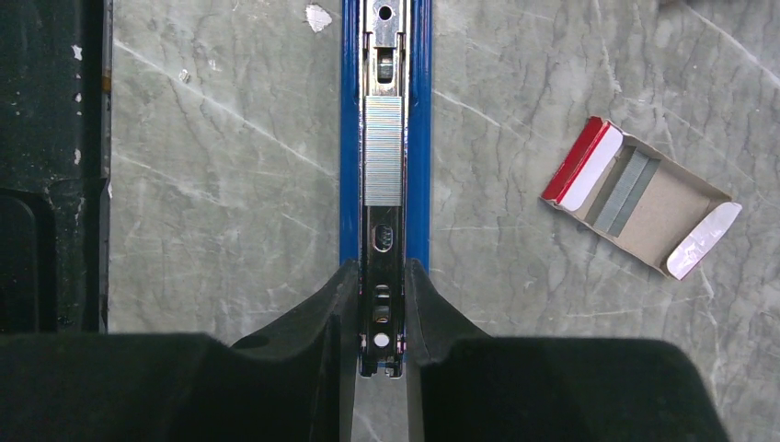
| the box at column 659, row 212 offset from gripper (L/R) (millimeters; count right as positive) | +118 |
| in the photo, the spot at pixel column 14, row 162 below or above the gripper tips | above |
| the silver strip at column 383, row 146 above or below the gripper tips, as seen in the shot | above |
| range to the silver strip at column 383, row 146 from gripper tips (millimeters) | 47 |
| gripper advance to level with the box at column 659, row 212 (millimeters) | 30 |
